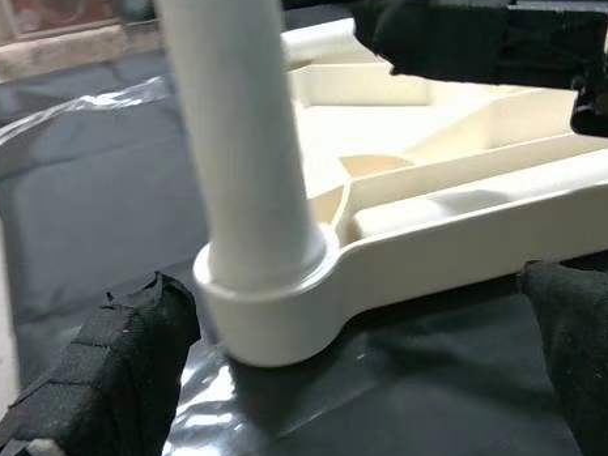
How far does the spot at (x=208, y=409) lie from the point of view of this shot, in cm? Around 18.6 cm.
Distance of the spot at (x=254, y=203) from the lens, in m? The camera is 0.170 m from the spot at (x=254, y=203).
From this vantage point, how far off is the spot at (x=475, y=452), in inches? It's about 6.1 in away.
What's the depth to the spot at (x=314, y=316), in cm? The camera is 18.7 cm from the spot at (x=314, y=316).
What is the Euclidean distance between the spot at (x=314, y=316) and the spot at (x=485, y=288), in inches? roughly 3.1 in
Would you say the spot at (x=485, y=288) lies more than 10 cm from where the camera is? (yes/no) Yes
